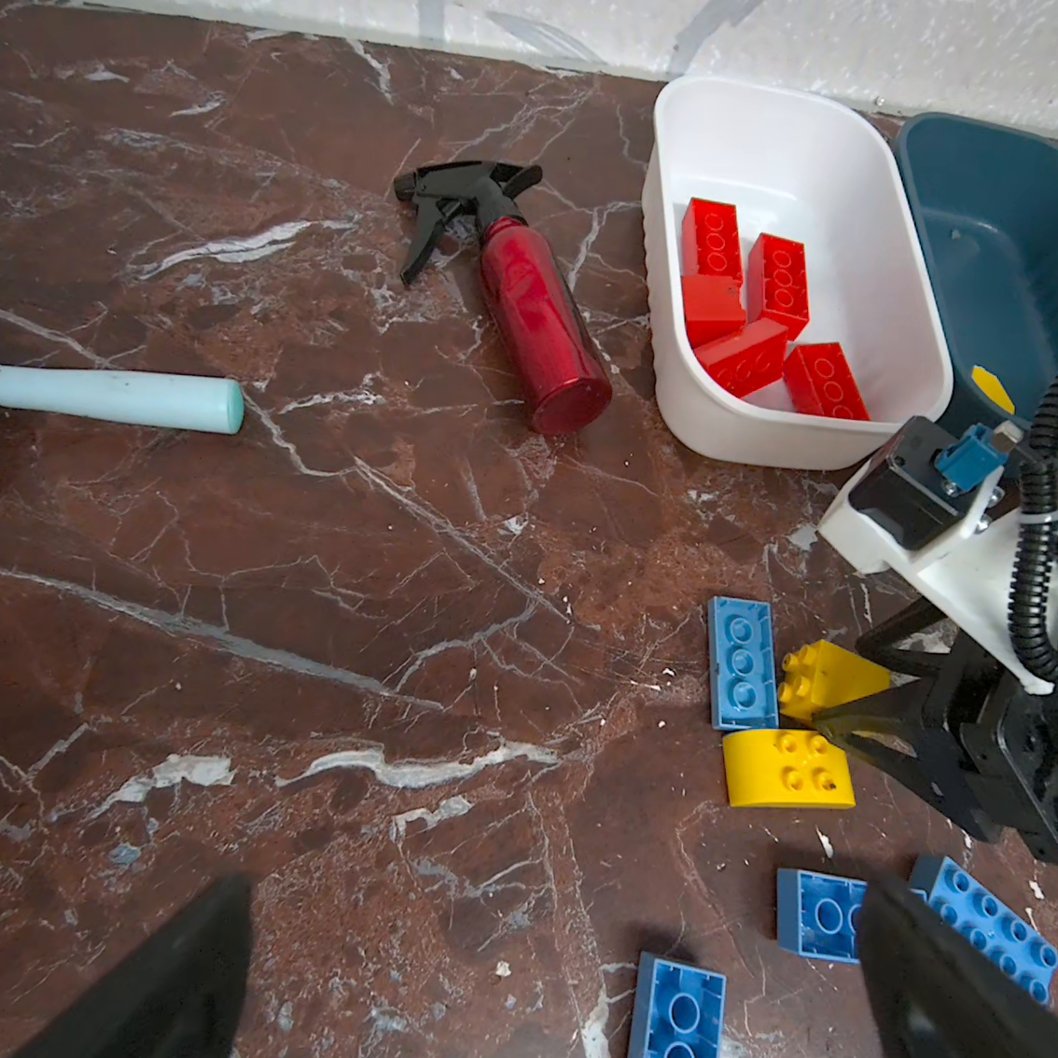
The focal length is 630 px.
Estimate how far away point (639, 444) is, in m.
0.376
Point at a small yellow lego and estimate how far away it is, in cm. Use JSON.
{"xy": [783, 767], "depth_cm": 30.3}
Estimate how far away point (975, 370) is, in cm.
40.3
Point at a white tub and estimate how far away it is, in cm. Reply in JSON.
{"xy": [771, 149], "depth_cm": 44.1}
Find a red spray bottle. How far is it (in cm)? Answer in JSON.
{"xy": [528, 297], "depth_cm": 33.9}
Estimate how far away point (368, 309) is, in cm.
37.3
